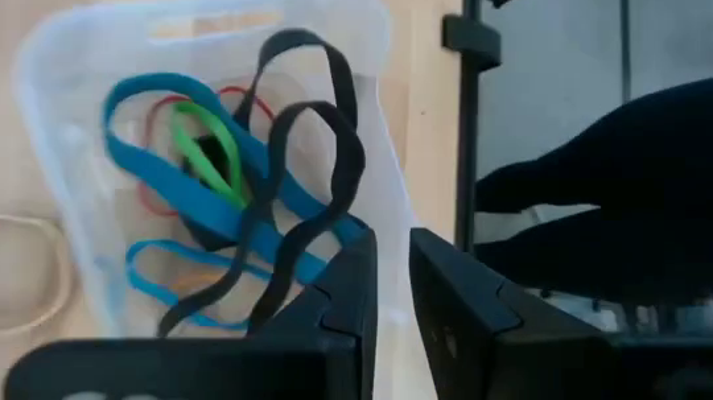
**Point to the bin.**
(57, 70)

